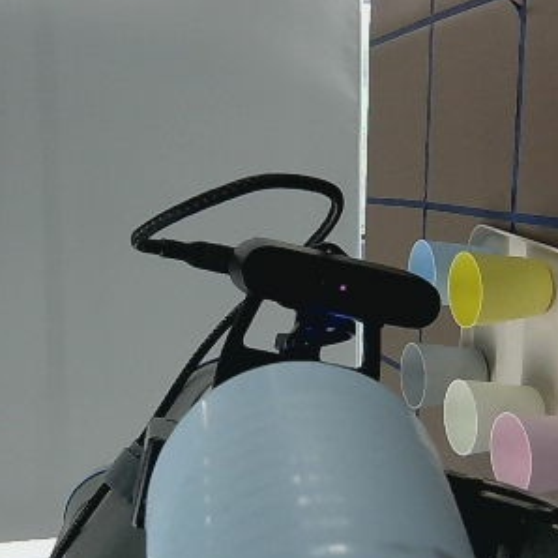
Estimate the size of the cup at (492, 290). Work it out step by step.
Real span ≈ 10.4 cm
Edges: (448, 290), (553, 290)
Apparent span = 553 − 448 = 105 px
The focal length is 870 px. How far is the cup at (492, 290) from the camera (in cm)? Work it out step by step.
Depth = focal length × real span / apparent span = 870 × 10.4 / 105 = 86.2 cm
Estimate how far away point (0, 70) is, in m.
1.49
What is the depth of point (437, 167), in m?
1.12
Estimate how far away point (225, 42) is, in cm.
154.9
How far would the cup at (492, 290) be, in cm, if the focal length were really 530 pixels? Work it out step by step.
Depth = focal length × real span / apparent span = 530 × 10.4 / 105 = 52.5 cm
